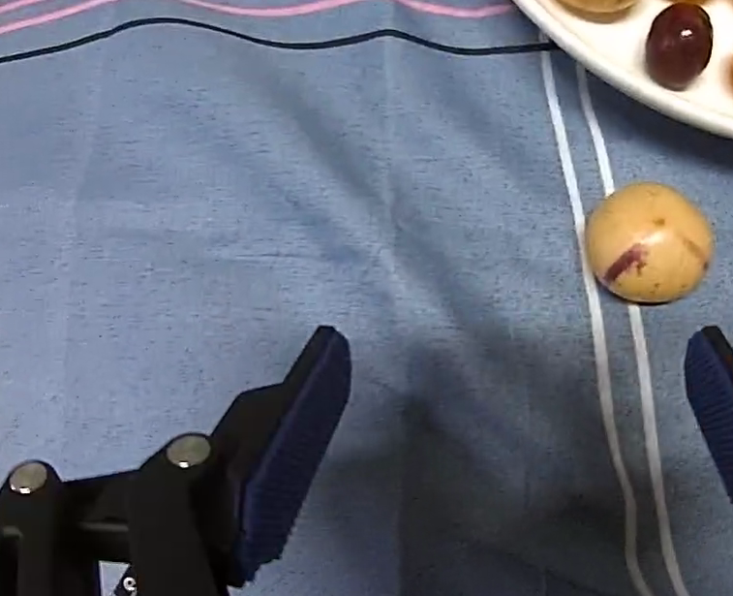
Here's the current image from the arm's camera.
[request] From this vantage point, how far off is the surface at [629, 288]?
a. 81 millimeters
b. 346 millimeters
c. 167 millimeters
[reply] c. 167 millimeters
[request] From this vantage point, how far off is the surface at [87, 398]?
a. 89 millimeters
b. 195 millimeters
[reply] b. 195 millimeters
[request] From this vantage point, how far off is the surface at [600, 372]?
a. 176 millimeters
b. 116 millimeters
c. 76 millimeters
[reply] a. 176 millimeters
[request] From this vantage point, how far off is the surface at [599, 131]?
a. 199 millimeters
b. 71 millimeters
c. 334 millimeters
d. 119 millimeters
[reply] a. 199 millimeters
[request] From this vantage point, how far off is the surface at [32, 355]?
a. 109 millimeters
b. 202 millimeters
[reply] b. 202 millimeters
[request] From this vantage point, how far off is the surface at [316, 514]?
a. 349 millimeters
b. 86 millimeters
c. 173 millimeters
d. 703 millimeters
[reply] c. 173 millimeters
